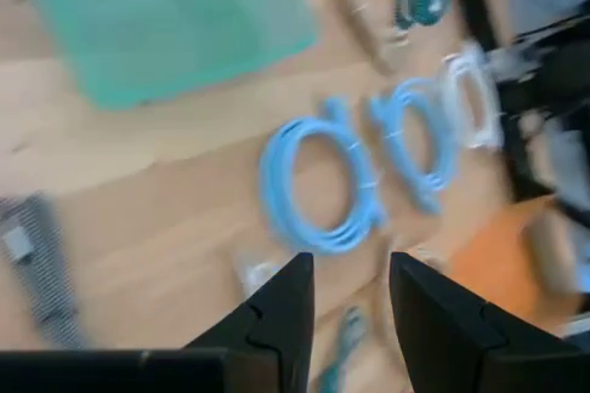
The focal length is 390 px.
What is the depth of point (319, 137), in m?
0.414
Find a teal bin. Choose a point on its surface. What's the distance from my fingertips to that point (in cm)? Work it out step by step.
Where the fingertips would meet: pixel (350, 265), depth ≈ 11.0 cm
Teal bin: pixel (160, 34), depth ≈ 32.0 cm
Ahead = object depth - fingertip depth = 32.0 - 11.0 = 21.0 cm
Right of the fingertips ≈ -13.6 cm
Down from the fingertips ≈ -15.2 cm
Straight-line distance = √(ahead² + right² + down²) = √(21.0² + (-13.6)² + (-15.2)²) = 29.3 cm
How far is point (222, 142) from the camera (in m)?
0.345
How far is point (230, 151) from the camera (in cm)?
34.9
